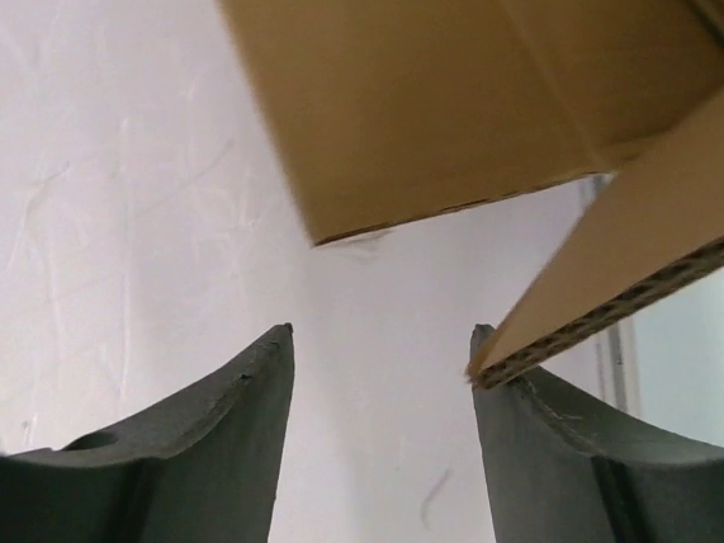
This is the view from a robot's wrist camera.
Okay, the brown cardboard box at x=457, y=85 versus pixel x=221, y=504: which one's closer to the camera?
Answer: Pixel x=221, y=504
Report the depth value at pixel x=334, y=194.
Answer: 5.3 inches
pixel x=529, y=395 vs pixel x=525, y=256, which is further away
Answer: Pixel x=525, y=256
Depth-wise, which is further back, pixel x=439, y=358 or pixel x=504, y=409?
Answer: Pixel x=439, y=358
Can you tell how far pixel x=413, y=287 is from the camera?
Answer: 12.4 inches
